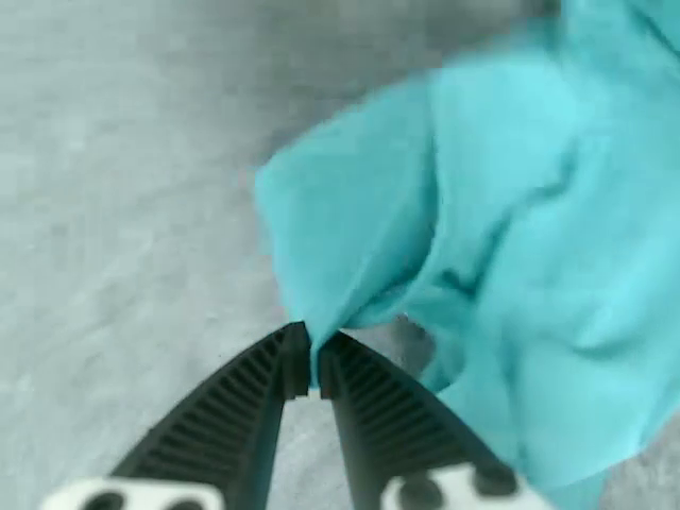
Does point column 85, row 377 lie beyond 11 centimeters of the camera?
yes
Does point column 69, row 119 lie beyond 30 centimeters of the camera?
no
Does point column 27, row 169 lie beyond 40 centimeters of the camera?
no
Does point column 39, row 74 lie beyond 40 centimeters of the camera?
no
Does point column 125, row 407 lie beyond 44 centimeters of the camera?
no
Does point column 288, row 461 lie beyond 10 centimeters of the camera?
yes
